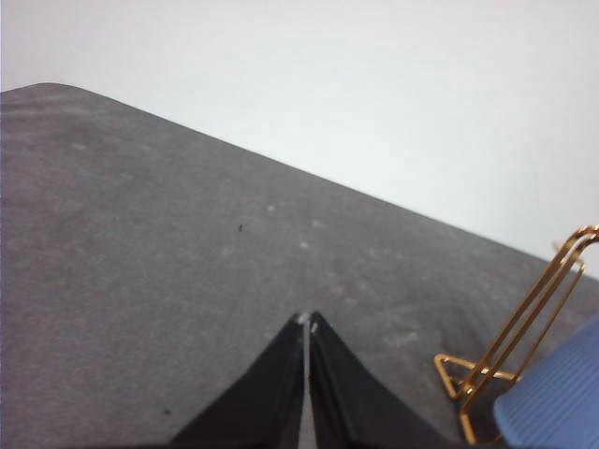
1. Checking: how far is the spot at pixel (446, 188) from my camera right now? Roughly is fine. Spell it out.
seventy-eight centimetres
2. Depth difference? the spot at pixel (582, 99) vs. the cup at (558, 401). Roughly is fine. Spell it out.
forty-four centimetres
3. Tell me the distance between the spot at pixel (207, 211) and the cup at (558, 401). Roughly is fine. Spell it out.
thirty-eight centimetres
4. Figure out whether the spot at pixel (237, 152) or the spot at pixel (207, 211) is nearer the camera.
the spot at pixel (207, 211)
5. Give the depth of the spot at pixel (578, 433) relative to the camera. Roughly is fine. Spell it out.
twenty-five centimetres
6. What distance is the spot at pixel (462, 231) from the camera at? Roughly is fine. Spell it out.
eighty-one centimetres
